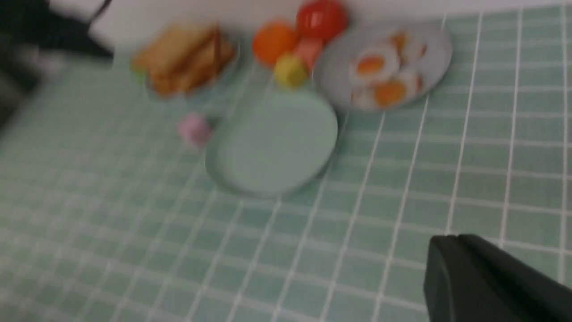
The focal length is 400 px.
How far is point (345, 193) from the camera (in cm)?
46.3
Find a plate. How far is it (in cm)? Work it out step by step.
Position in the image: (271, 146)
Edges: (219, 187), (326, 101)
Size in the image = sqrt((326 - 219)^2 + (187 - 101)^2) = 137 px
Real size ≈ 17.9 cm
Distance = focal length * real size / size in the image = 400 * 17.9 / 137 = 52.3 cm
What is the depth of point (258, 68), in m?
0.634
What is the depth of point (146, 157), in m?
0.602
